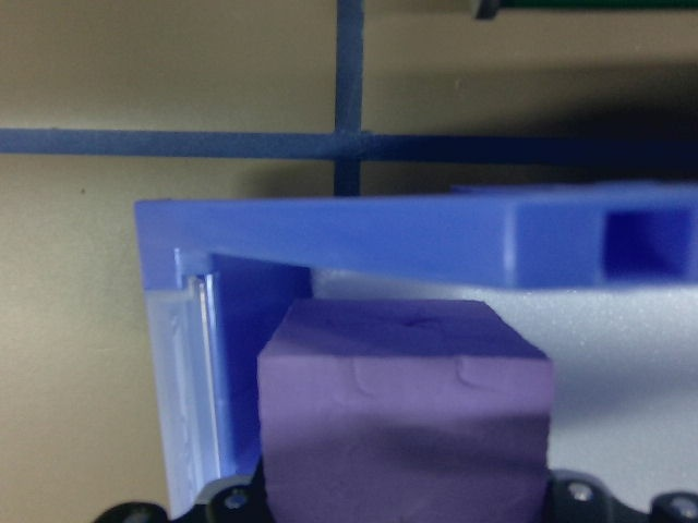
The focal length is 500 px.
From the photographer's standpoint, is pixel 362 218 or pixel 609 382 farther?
pixel 609 382

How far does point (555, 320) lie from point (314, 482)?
4.35 inches

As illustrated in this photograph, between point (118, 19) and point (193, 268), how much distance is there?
0.126 m

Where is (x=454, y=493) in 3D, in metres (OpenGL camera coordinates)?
(0.020, -0.045, -0.098)

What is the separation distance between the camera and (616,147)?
0.616ft

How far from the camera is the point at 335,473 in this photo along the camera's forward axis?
0.319ft

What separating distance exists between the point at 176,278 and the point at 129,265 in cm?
9.1

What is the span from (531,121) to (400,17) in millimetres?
62

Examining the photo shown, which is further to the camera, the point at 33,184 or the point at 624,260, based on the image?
the point at 33,184

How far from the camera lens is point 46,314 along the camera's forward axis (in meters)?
0.217

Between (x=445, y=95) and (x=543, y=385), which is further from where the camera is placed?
(x=445, y=95)

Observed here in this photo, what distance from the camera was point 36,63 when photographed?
0.199 meters

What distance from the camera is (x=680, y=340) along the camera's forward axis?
17.1cm

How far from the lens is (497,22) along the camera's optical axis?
18.4cm

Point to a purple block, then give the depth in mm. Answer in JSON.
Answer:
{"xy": [405, 421], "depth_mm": 95}

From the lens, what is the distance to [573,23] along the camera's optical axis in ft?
0.596

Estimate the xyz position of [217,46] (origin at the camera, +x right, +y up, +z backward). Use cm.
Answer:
(-5.2, 8.3, -19.3)

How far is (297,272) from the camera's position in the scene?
172 millimetres
